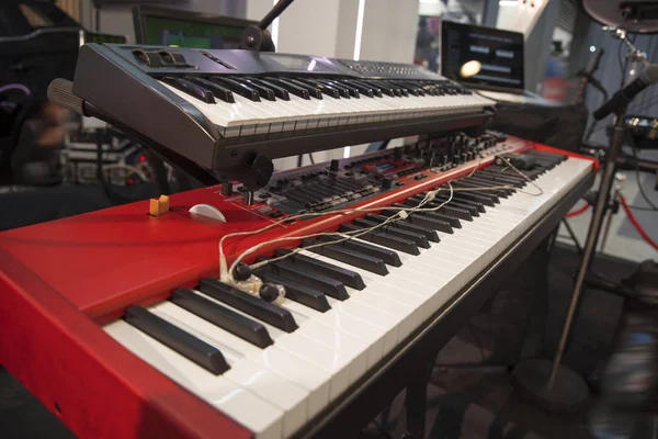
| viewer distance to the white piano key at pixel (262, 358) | 44.6 centimetres |
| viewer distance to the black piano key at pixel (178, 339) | 44.7 centimetres |
